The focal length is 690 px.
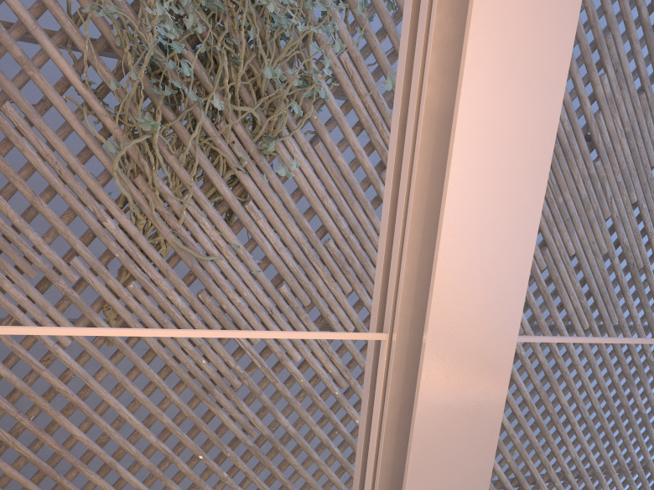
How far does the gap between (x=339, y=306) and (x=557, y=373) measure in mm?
2782

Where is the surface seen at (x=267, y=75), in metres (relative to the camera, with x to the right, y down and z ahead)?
(-0.19, -0.47, 2.48)

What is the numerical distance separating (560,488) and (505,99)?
303 centimetres

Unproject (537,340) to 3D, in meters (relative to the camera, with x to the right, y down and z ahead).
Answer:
(0.34, 0.14, 1.15)

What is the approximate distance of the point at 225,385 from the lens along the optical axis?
8.20 feet

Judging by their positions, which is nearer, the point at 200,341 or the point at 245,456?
the point at 200,341

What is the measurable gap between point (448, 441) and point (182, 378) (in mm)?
1602

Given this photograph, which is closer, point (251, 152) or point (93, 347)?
point (93, 347)

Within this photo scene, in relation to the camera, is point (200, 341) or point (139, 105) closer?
point (139, 105)

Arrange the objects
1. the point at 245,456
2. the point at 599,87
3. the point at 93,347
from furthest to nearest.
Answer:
the point at 599,87 → the point at 245,456 → the point at 93,347

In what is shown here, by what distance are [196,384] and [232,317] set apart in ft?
0.87

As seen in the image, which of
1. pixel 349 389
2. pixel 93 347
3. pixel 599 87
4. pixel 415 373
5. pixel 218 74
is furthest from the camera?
pixel 599 87

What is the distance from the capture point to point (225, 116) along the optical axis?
2490 mm

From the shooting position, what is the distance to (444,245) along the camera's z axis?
953 mm

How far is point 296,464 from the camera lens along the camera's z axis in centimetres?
266

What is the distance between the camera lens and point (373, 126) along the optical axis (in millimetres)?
2770

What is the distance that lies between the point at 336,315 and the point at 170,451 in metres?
0.82

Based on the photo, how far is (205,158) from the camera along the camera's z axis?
245 centimetres

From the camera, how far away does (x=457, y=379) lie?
97 cm

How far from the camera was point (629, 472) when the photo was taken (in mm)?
3754

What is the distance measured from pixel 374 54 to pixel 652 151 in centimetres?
149

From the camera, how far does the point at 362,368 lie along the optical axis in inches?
111

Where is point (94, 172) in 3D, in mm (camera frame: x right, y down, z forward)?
(-1108, -325, 3662)
